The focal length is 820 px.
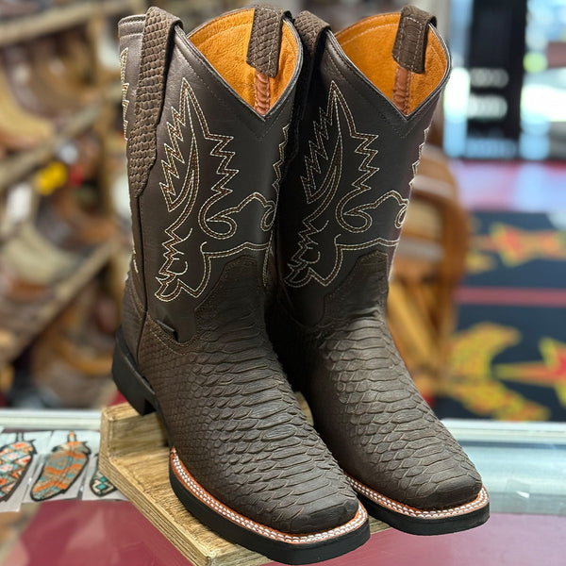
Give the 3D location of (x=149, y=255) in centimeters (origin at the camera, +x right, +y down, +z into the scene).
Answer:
(-14, -3, 83)

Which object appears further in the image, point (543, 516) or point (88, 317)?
point (88, 317)

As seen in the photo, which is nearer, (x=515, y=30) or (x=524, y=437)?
(x=524, y=437)

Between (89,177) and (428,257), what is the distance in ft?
3.46

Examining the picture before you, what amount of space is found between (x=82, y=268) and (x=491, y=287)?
6.06 ft

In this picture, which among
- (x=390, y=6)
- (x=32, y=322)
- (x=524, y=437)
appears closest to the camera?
(x=524, y=437)

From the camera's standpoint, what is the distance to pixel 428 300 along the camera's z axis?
2.38m

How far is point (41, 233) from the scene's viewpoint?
7.33ft

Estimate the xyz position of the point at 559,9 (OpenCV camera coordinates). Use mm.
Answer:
(1778, -1754, 5273)

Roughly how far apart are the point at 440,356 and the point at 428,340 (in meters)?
0.06

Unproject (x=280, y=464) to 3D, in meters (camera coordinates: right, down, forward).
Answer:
(0.00, 0.17, 0.77)

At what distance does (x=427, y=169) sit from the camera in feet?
7.97

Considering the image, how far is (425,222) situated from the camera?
7.61 feet

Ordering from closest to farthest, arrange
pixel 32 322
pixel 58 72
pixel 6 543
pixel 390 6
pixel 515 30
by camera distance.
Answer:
pixel 6 543
pixel 32 322
pixel 58 72
pixel 390 6
pixel 515 30

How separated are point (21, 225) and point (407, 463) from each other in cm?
158

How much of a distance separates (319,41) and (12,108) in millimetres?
1446

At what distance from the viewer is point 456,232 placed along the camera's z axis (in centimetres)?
223

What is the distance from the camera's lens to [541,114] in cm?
553

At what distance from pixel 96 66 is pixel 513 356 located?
1620 millimetres

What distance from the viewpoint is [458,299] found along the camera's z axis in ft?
10.7

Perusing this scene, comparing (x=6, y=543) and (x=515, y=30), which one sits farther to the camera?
(x=515, y=30)

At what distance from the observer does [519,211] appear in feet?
14.4

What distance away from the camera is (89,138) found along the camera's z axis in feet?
7.64
